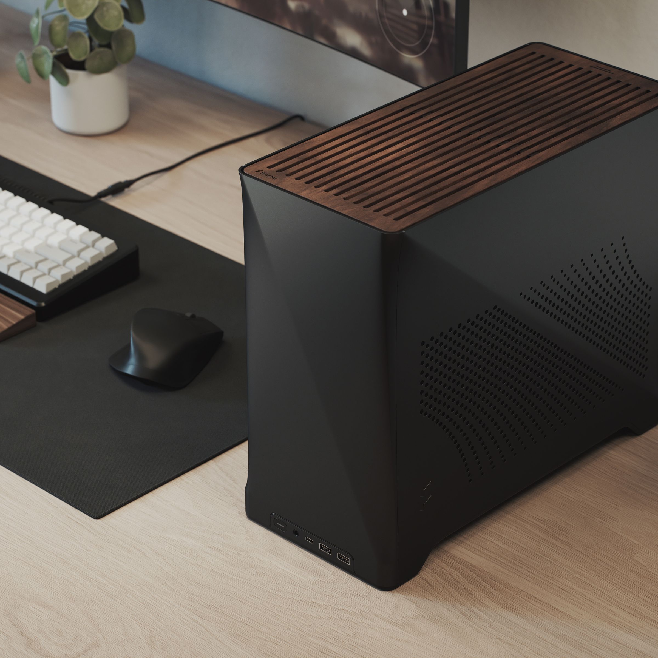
need width of the black mouse
around 0.07 m
how wide would u say the white ceramic pot is
around 0.09 m
At what distance from the camera does the white ceramic pot appear?
around 1.75 m
